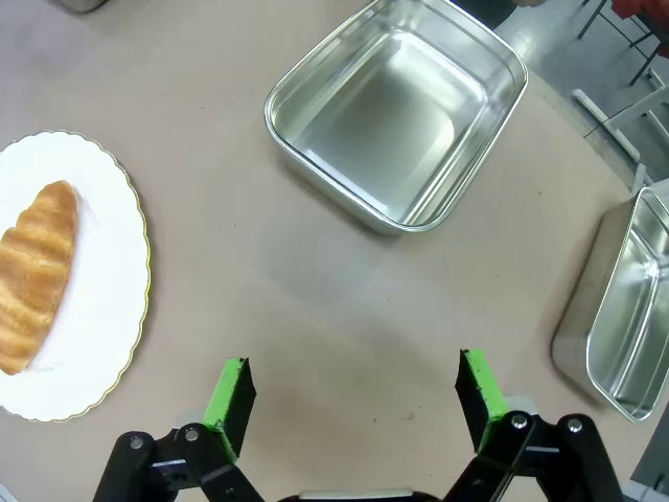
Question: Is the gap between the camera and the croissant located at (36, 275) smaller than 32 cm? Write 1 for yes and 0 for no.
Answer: 1

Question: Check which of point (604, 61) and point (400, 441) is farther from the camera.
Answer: Point (604, 61)

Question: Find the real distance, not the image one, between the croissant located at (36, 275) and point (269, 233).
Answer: Approximately 16.7 cm

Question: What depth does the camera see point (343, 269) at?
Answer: Approximately 25.6 cm

